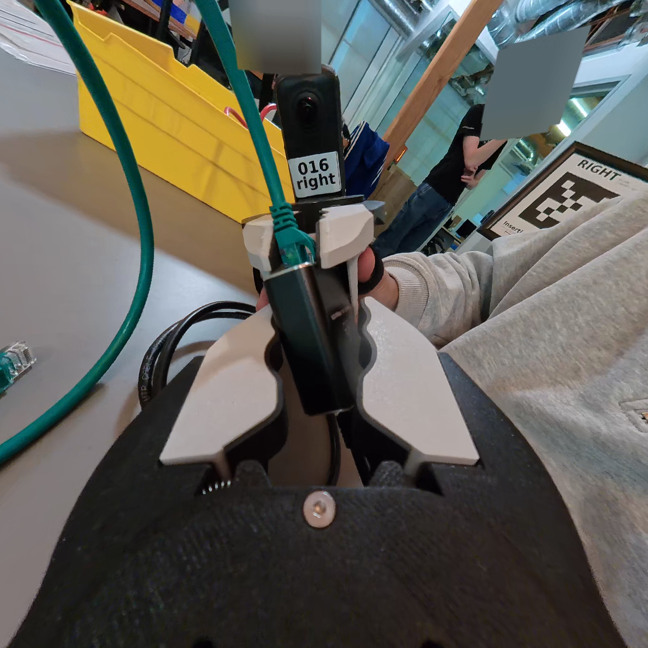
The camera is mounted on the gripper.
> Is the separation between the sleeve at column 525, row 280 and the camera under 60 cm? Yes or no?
Yes
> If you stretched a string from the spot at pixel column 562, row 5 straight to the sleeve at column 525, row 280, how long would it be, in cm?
392.3 cm
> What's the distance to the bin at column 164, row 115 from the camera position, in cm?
28.3 cm
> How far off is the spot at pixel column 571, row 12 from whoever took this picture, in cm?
230.6 cm
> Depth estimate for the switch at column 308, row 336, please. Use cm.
10.1 cm
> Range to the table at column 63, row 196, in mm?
217 mm
